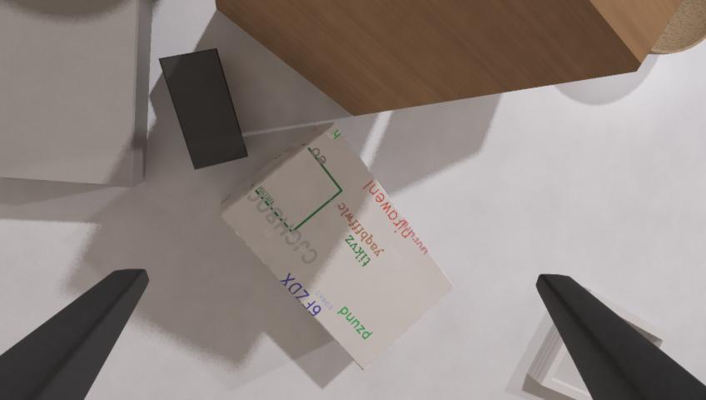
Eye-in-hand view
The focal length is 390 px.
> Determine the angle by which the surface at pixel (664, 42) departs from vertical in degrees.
Approximately 33 deg
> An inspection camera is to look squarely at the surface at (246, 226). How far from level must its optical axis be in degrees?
Approximately 90 deg
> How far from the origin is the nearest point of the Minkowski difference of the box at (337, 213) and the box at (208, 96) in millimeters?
Approximately 10mm
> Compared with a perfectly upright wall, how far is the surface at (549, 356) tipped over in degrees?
Approximately 0 deg
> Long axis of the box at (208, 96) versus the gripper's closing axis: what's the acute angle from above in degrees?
Approximately 75 deg
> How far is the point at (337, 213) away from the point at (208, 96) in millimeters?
Approximately 79mm
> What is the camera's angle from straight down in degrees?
Approximately 19 deg
